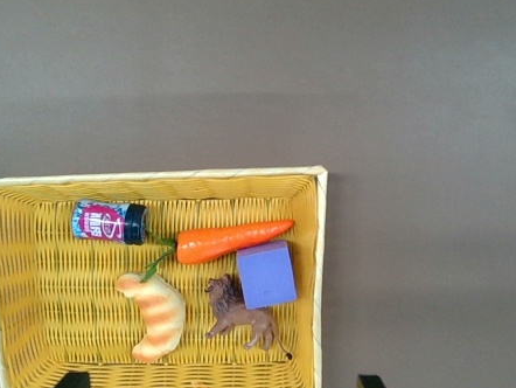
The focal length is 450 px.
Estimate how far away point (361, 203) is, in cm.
55.5
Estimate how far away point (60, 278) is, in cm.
57.4
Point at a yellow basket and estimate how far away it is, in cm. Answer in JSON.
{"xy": [62, 320], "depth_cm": 58.5}
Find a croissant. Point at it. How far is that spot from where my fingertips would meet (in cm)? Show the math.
Where the fingertips would meet: pixel (228, 385), depth ≈ 16.4 cm
Croissant: pixel (160, 303), depth ≈ 54.2 cm
Forward = object depth - fingertip depth = 54.2 - 16.4 = 37.8 cm
Right of the fingertips ≈ -10.7 cm
Down from the fingertips ≈ 4.0 cm
Total distance = sqrt(forward^2 + right^2 + down^2) = sqrt(37.8^2 + (-10.7)^2 + 4.0^2) = 39.5 cm
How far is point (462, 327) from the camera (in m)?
0.580
